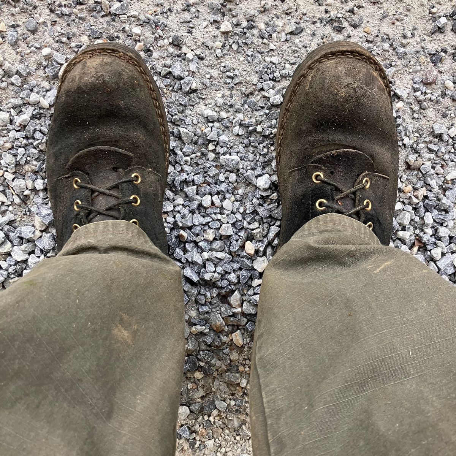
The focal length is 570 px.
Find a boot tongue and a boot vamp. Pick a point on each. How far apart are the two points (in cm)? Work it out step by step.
Boot tongue: at (102, 173), depth ≈ 51.7 cm
Boot vamp: at (105, 112), depth ≈ 53.0 cm
Gap across the image ≈ 5.8 cm
Depth gap = 53.0 - 51.7 = 1.3 cm
Total distance = sqrt(gap across the image^2 + depth gap^2) = sqrt(5.8^2 + 1.3^2) = 5.9 cm
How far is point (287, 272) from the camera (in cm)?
43.5
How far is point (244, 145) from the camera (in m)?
0.575
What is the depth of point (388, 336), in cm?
37.6
